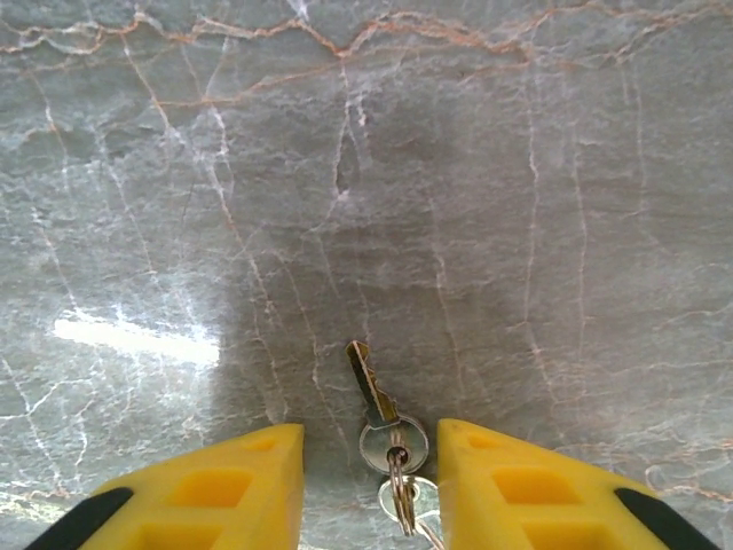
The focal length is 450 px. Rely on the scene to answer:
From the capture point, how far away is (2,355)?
8.7cm

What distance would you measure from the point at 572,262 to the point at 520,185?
0.059ft

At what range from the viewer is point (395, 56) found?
2.92 inches

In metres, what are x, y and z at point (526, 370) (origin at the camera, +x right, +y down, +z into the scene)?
(0.031, 0.020, 0.089)

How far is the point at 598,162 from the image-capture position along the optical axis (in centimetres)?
7.9

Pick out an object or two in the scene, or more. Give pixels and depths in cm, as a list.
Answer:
- table (514, 172): 7.9 cm
- key (371, 380): 8.9 cm

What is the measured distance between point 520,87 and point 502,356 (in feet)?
0.163

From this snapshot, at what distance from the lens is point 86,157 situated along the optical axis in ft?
0.255

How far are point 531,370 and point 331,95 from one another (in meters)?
0.064

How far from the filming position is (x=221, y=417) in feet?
0.300

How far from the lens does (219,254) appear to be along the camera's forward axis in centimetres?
8.3

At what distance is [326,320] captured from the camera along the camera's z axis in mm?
86

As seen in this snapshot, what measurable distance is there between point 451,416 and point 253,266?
5.0 centimetres

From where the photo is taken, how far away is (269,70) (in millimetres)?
75

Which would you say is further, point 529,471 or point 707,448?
point 707,448

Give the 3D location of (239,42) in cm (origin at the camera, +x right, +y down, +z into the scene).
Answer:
(-2.2, -3.8, 7.3)
